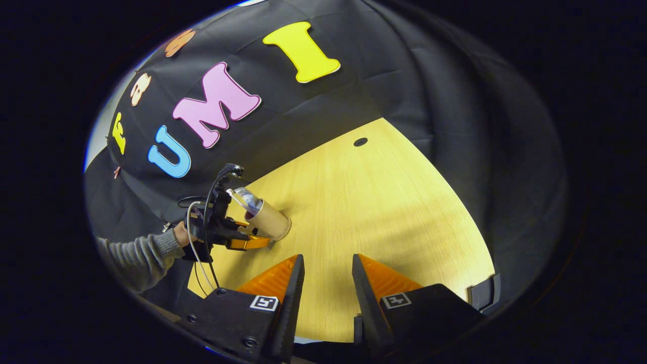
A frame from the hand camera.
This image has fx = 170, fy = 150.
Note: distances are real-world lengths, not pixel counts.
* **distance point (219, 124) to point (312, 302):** 28.6 inches.
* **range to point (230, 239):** 10.7 inches.
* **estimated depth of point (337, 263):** 10.4 inches.
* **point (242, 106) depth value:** 19.0 inches.
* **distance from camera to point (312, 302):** 8.7 inches.
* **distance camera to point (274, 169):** 30.0 inches.
